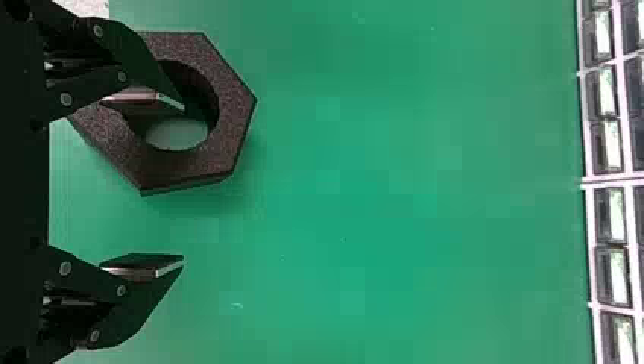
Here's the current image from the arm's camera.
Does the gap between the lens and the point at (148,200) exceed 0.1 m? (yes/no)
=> Yes.
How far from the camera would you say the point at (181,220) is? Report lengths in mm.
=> About 228 mm.
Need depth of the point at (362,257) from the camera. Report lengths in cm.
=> About 28.4 cm.
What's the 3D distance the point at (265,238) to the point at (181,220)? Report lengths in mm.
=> About 61 mm.
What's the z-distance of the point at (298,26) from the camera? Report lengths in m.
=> About 0.281 m.
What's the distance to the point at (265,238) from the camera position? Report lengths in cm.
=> About 25.0 cm.
